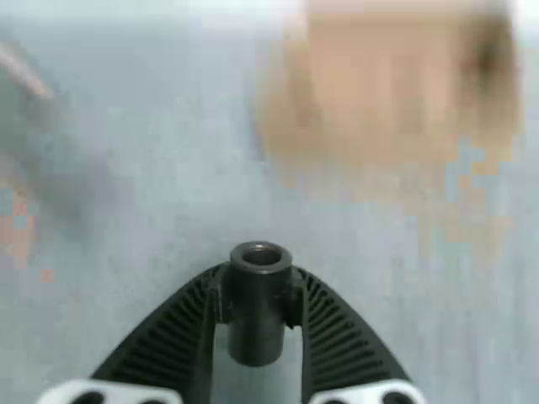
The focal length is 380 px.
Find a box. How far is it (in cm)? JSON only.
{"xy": [388, 93], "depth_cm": 31.3}
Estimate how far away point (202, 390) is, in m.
0.085
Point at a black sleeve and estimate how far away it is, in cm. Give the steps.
Location: (257, 312)
Endpoints: (258, 241), (258, 366)
Size in the image = 366 - 241 = 125 px
Actual size ≈ 4.0 cm
Distance from the camera = focal length · actual size / size in the image = 380 · 4.0 / 125 = 12.2 cm
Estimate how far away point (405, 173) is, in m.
0.239
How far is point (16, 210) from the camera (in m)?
0.285
